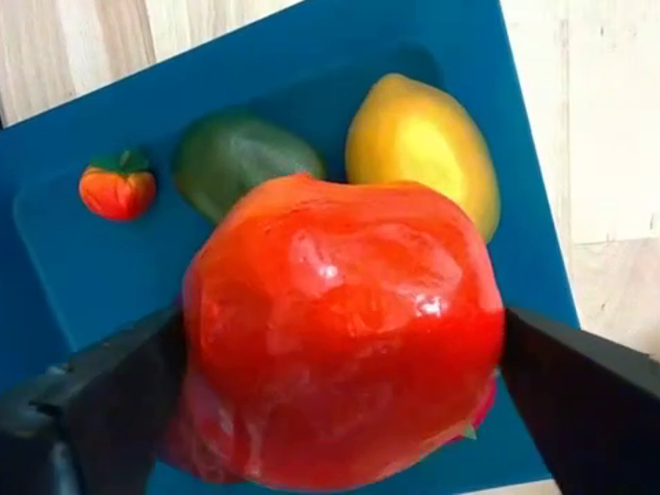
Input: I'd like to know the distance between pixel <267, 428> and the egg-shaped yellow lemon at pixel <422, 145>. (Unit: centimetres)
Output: Approximately 11.0 cm.
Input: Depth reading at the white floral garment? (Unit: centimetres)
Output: Not in this picture.
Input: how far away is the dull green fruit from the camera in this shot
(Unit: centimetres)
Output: Approximately 17.4 cm.
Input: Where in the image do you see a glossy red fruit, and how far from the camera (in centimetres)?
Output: <343, 330>, 8.4 cm
